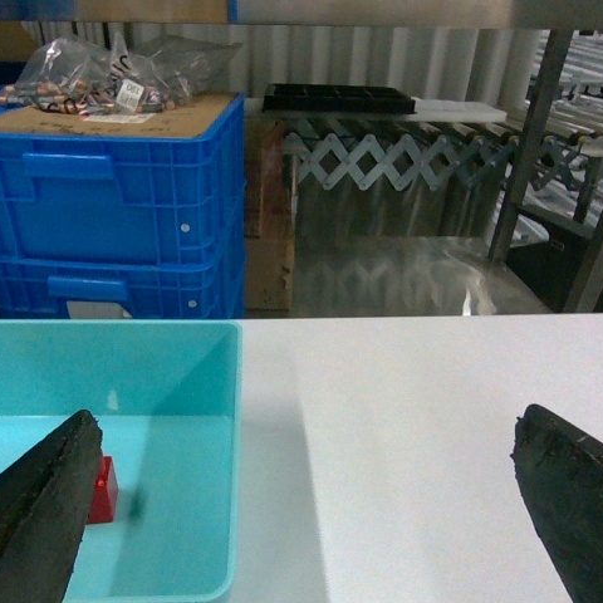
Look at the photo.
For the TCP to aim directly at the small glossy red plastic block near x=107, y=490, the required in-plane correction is 12 cm left and 22 cm down.
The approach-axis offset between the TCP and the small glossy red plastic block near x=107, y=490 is 17 cm.
